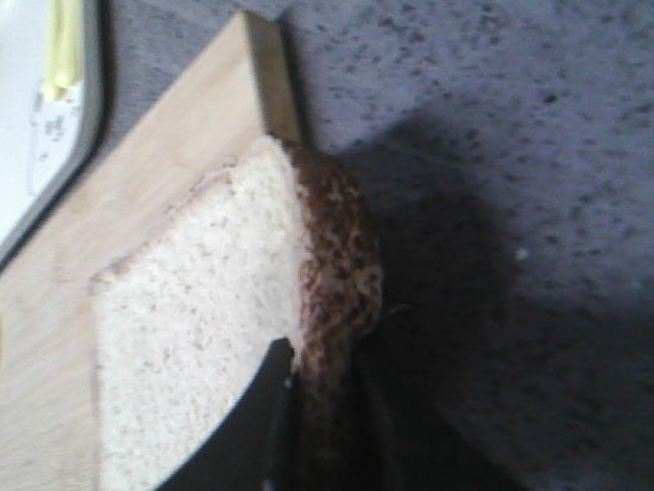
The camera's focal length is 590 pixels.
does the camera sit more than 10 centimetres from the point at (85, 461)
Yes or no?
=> yes
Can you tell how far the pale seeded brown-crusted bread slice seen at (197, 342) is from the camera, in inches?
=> 6.4 inches.
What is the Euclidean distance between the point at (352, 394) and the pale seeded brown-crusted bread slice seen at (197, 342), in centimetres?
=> Best guess: 7.3 centimetres.
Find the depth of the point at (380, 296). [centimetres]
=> Looks like 11.0 centimetres.
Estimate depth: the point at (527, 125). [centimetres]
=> About 13.7 centimetres from the camera.
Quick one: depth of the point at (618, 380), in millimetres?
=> The depth is 116 millimetres.
